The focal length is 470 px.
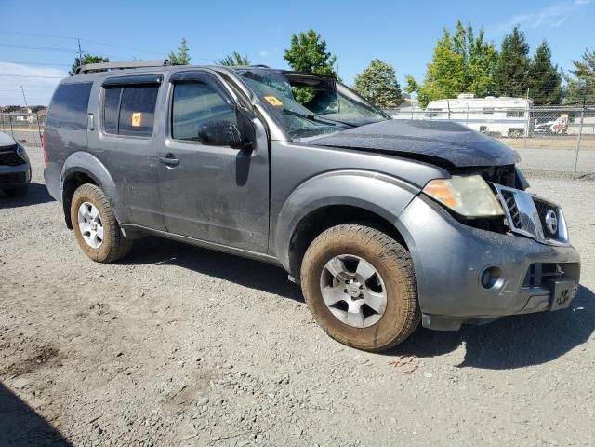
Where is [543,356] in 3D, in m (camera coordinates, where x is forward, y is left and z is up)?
(3.07, -1.60, -0.86)

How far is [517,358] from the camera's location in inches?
120

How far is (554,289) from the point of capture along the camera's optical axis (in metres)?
2.85

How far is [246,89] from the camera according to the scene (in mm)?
3605

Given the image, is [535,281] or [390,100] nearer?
[535,281]

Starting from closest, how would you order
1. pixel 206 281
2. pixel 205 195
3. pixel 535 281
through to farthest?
pixel 535 281 → pixel 205 195 → pixel 206 281

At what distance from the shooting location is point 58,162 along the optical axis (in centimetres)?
517

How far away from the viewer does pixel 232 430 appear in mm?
2416

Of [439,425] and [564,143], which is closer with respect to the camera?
[439,425]

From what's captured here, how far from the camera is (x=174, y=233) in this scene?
4.20 m

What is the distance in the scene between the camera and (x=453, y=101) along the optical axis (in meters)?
30.0

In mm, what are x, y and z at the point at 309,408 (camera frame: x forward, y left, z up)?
(2598, -64, -1019)

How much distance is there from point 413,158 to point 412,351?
50.9 inches

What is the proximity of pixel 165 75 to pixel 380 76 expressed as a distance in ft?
209

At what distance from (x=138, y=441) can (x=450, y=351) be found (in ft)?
6.59

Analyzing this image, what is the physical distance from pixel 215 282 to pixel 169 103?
5.53 feet

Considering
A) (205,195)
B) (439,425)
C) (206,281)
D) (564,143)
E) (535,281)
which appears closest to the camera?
(439,425)

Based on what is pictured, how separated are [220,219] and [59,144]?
253 cm

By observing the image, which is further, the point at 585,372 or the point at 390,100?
the point at 390,100

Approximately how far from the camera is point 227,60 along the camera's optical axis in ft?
67.6

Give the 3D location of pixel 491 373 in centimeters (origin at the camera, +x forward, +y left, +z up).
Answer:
(290, -120, -93)

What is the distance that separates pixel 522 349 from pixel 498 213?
104 centimetres

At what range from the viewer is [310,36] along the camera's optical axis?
26.5m
